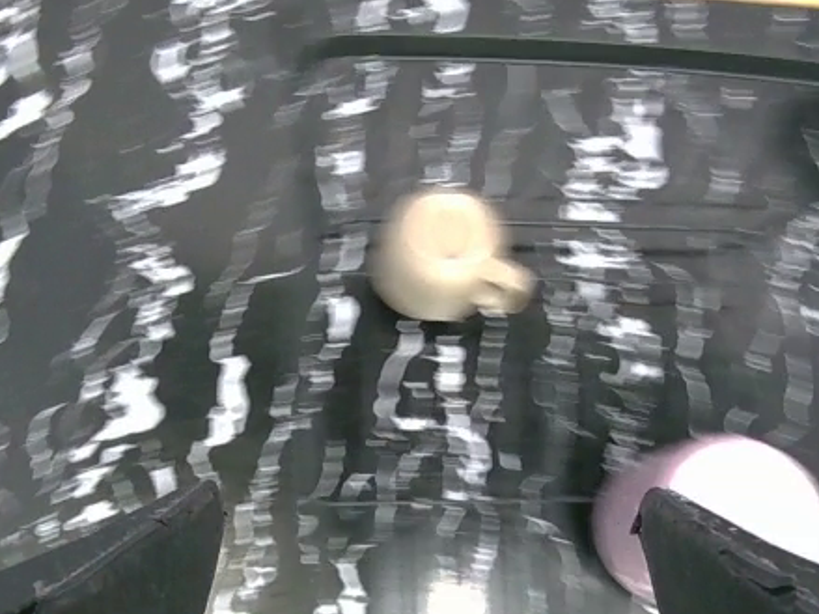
**Question:** Measuring how far the mug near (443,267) is from the mauve cup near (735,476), with the tape's end hooked on the mug, which way does the tape run across the photo: right or left?
**Answer:** right

**Question:** With x increasing to the right across the image, is the x-coordinate of the mauve cup greater than that of the mug?
**Answer:** yes

